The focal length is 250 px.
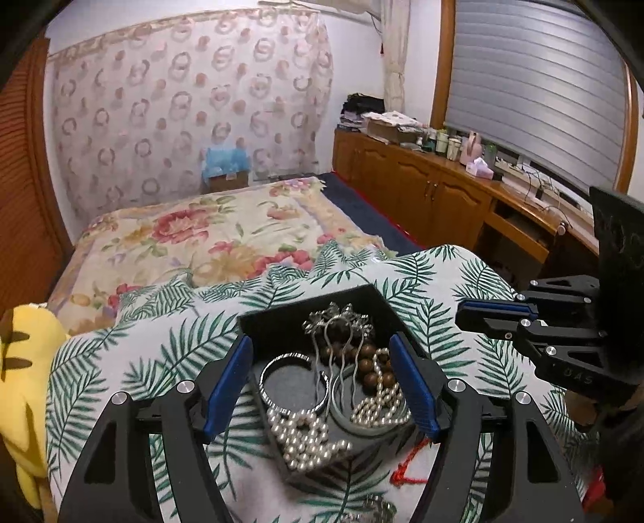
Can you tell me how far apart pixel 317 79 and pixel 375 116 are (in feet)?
2.046

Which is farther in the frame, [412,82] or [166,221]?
[412,82]

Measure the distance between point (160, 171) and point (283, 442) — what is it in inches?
78.88

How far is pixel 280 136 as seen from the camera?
177.2 centimetres

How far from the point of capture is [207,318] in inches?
9.62

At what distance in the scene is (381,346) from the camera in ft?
0.741

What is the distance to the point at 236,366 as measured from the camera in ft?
0.310

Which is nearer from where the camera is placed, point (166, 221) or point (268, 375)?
point (268, 375)

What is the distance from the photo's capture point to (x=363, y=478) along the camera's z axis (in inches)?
5.56

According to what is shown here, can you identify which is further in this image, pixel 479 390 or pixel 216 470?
pixel 479 390

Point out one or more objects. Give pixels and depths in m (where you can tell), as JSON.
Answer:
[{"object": "floral bedspread", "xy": [201, 233], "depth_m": 0.891}, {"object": "black open box", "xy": [278, 318], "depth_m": 0.202}, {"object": "yellow plush toy", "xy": [28, 362]}, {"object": "silver bangle", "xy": [292, 386]}, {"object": "red cord", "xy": [398, 477]}, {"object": "cloth", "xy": [423, 282], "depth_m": 0.321}]

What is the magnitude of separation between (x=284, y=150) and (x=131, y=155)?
4.134 feet

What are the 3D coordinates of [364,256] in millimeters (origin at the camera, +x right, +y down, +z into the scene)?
(140, -57, 799)

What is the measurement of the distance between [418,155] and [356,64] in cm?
116.8

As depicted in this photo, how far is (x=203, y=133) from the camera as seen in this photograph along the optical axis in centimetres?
150.1

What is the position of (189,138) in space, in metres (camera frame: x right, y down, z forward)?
(-0.991, -1.017, 1.459)

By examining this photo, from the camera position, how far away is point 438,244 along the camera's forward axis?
1.391 metres

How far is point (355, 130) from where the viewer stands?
1.818 metres
